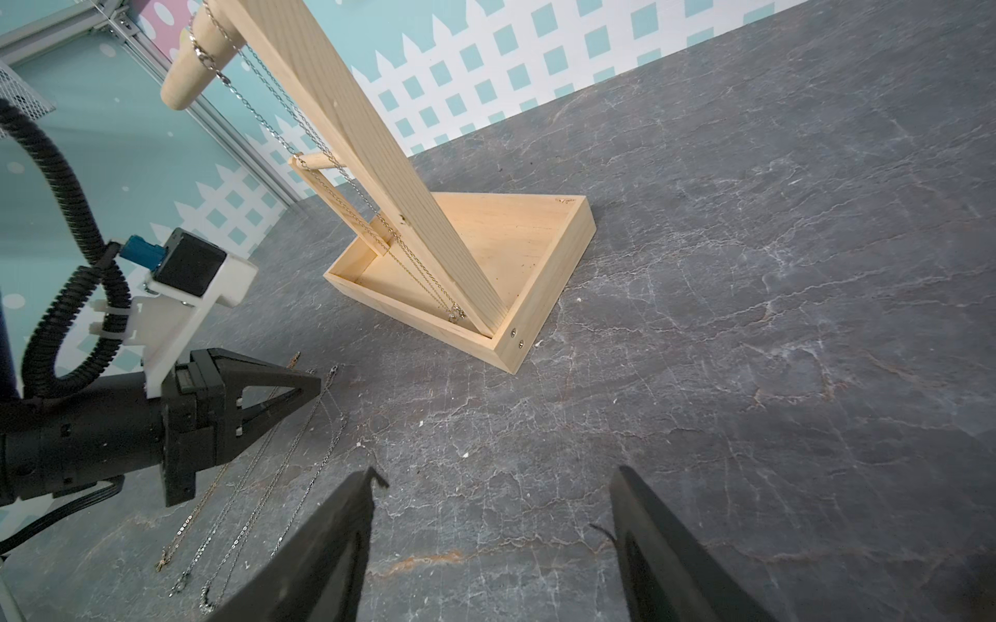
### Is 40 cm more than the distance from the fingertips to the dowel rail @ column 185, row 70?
yes

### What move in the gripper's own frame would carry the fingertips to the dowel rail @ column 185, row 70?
18.1 cm to the left; 11.0 cm up; 17.5 cm forward

